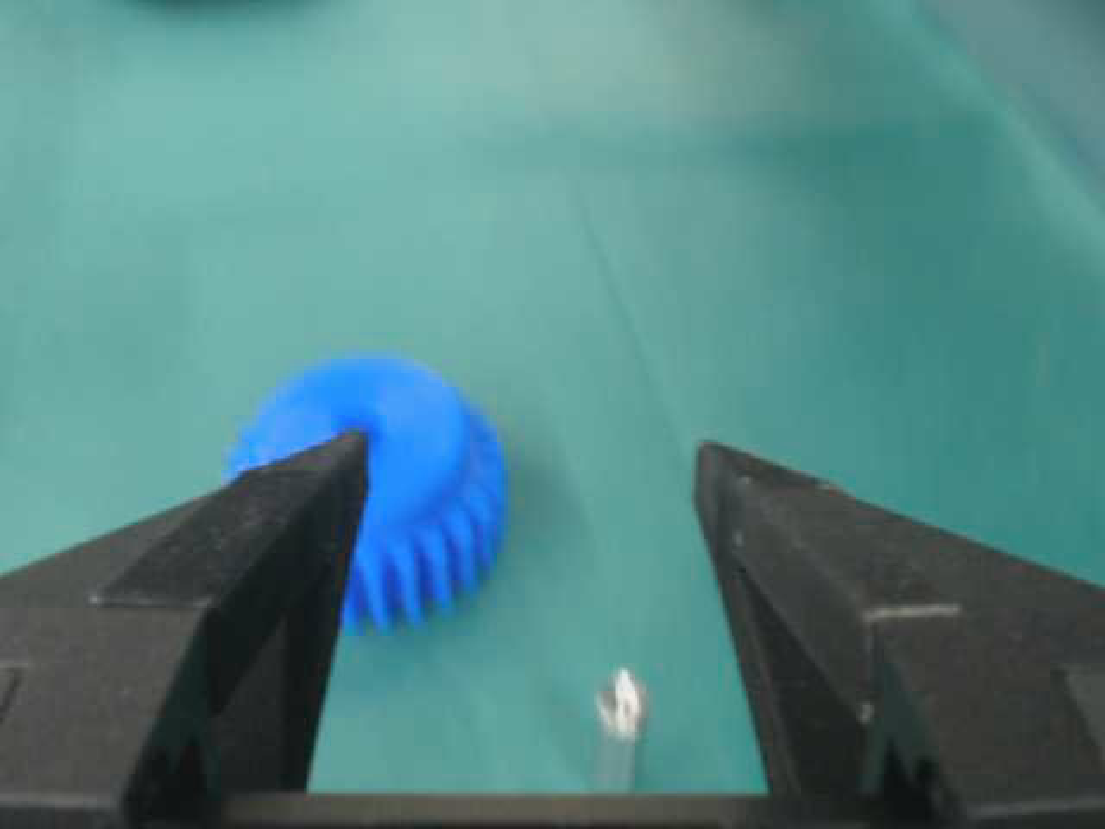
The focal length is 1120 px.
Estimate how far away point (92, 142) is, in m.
0.484
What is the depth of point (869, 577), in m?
0.104
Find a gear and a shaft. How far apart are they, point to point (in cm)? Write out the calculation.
Gear: pixel (389, 475), depth ≈ 29.9 cm
Shaft: pixel (620, 708), depth ≈ 29.4 cm
Offset in the image plane ≈ 8.6 cm
Depth offset = 29.9 - 29.4 = 0.5 cm
Total distance = √(offset in the image plane² + depth offset²) = √(8.6² + 0.5²) = 8.6 cm
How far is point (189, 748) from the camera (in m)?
0.092
